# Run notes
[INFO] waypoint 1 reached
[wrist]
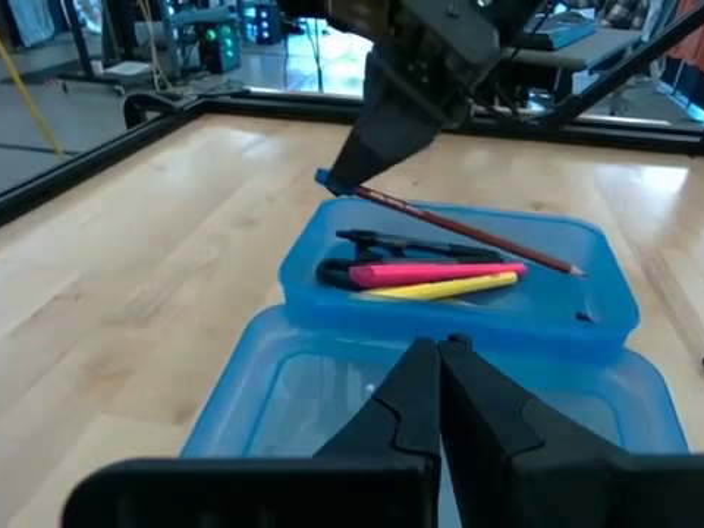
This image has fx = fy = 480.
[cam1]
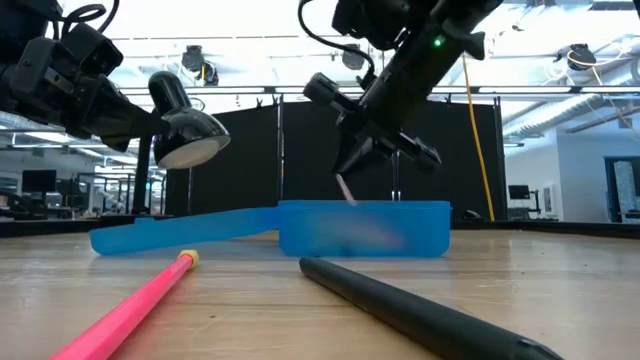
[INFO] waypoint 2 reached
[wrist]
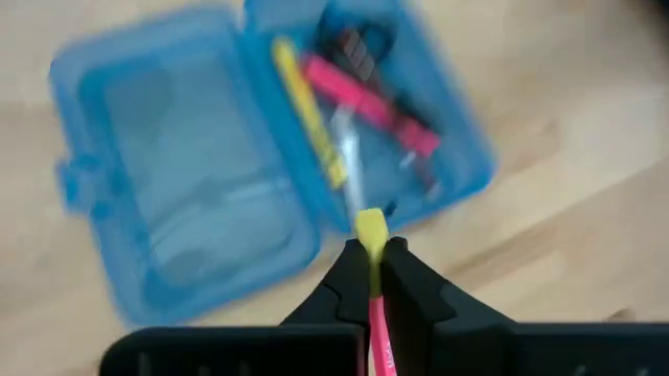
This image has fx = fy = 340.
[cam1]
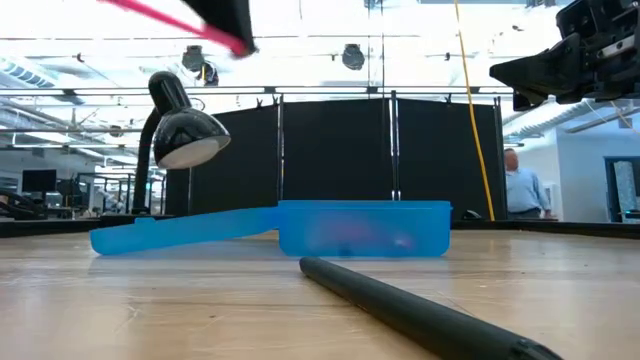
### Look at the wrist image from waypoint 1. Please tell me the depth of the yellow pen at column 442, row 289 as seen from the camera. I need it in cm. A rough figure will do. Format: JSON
{"value_cm": 32}

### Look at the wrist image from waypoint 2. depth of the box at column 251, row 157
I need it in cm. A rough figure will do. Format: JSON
{"value_cm": 27}

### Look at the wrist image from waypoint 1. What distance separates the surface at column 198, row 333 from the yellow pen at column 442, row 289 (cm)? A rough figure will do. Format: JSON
{"value_cm": 16}

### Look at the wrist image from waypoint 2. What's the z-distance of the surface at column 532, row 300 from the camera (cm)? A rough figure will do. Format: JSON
{"value_cm": 27}

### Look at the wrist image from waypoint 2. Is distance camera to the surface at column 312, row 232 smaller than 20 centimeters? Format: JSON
{"value": false}

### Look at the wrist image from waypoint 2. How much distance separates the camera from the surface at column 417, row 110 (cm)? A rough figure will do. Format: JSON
{"value_cm": 29}

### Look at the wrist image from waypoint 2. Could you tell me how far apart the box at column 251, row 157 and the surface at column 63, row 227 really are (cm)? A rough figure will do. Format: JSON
{"value_cm": 14}

